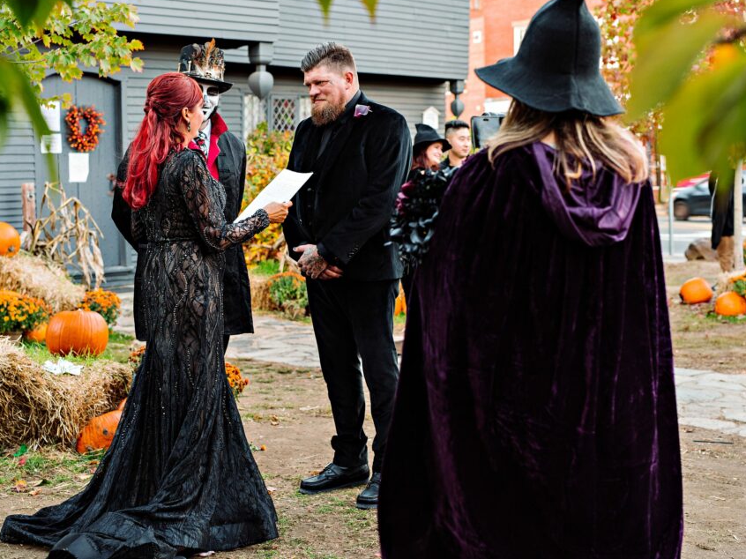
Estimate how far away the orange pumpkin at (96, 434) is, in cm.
580.5
